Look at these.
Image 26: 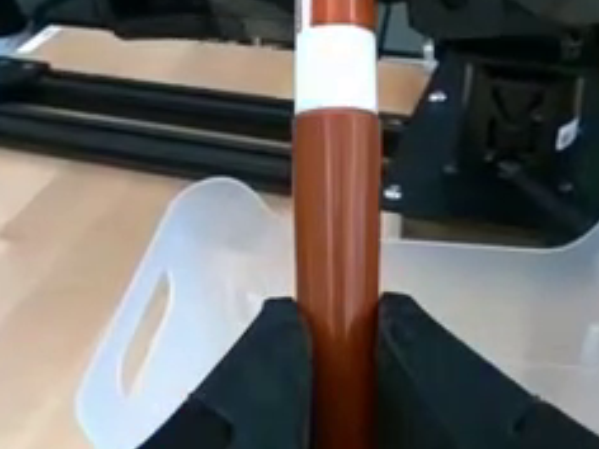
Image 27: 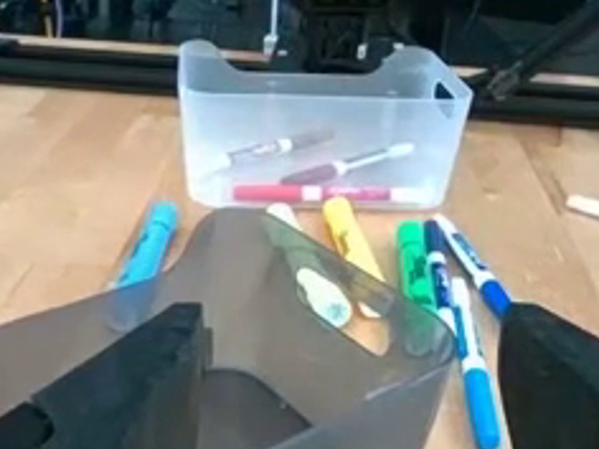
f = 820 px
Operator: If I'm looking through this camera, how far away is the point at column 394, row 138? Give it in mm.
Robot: 535mm
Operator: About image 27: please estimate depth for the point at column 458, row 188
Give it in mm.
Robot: 602mm
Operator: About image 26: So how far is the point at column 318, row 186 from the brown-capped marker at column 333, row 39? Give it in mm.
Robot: 20mm
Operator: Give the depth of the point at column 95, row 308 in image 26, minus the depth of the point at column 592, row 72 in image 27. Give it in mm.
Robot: -476mm
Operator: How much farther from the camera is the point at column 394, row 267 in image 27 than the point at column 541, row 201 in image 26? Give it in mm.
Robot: 135mm
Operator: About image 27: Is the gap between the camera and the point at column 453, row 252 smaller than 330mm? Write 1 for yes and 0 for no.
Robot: 0
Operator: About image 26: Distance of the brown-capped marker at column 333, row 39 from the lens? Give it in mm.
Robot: 110mm
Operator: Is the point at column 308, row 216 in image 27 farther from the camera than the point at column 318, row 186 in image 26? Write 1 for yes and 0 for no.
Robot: 1
